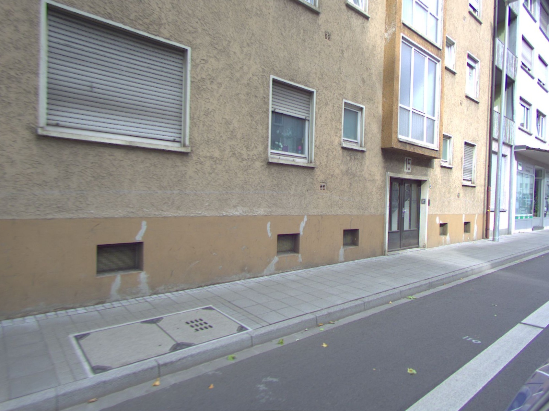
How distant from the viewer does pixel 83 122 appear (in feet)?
13.8

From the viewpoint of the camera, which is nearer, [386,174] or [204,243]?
[204,243]

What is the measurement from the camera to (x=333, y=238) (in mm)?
7228

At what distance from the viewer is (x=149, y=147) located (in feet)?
15.3

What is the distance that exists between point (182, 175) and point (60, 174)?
153 cm

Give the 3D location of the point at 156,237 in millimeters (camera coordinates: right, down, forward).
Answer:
(-1647, 427, 4771)

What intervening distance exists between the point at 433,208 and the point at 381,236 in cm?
286

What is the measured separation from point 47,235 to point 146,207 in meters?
1.18

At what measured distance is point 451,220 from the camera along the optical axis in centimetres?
1099

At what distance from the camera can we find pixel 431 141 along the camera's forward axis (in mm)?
9453

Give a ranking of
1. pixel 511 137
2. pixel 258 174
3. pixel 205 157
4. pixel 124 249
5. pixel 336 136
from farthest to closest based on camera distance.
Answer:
pixel 511 137, pixel 336 136, pixel 258 174, pixel 205 157, pixel 124 249

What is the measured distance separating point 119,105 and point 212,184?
5.44ft

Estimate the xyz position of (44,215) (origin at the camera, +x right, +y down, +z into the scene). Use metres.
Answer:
(-2.64, 0.11, 3.90)

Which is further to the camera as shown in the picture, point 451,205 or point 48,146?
point 451,205

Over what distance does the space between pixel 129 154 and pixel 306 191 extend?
3.36m

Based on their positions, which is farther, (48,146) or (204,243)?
(204,243)

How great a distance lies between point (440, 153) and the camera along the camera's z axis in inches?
381

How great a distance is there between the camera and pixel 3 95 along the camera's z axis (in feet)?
11.9

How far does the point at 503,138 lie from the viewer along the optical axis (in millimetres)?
12292

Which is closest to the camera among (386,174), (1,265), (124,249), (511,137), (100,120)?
(1,265)

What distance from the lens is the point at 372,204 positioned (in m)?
8.12

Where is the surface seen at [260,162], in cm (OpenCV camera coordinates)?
(-24, -72, 590)

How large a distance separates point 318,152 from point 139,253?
3860 millimetres
